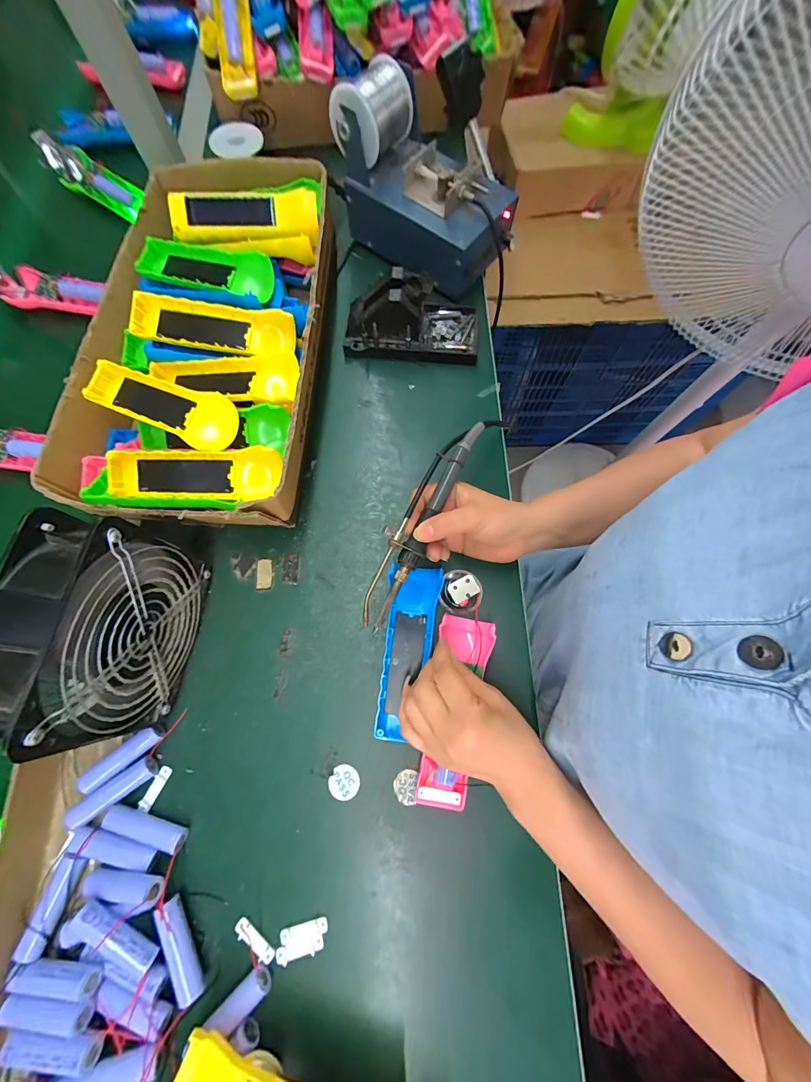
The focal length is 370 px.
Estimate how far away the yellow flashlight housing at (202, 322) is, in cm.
37.3
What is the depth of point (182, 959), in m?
0.277
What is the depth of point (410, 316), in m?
0.393
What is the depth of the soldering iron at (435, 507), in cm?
31.8
